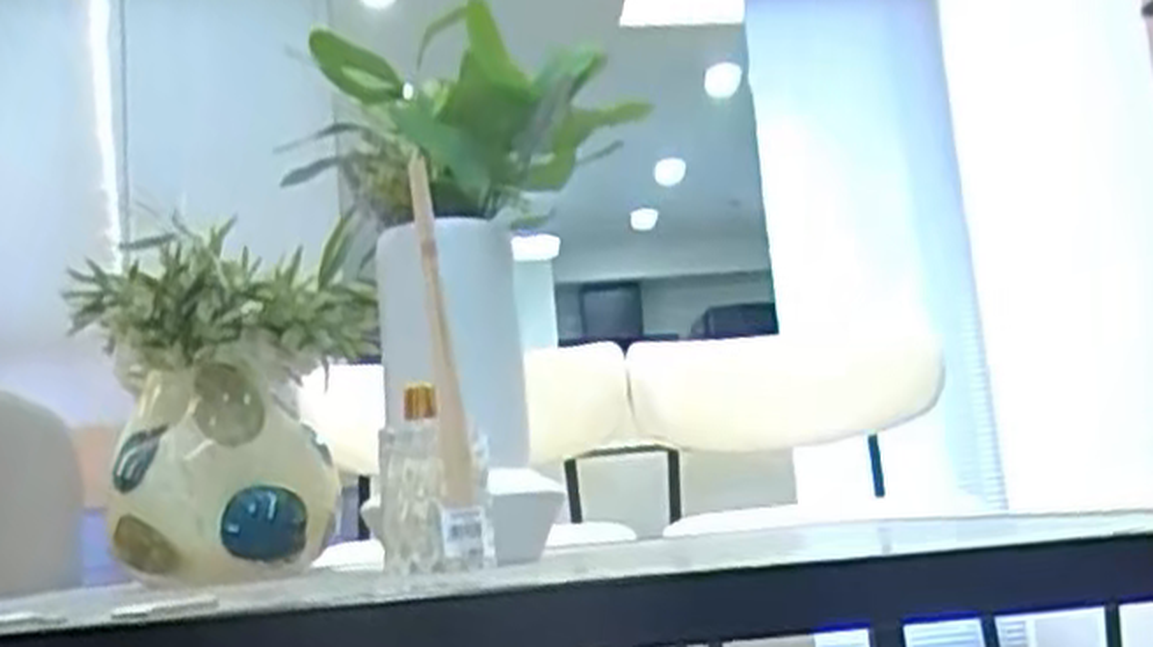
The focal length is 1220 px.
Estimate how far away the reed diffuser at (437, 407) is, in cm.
66.1
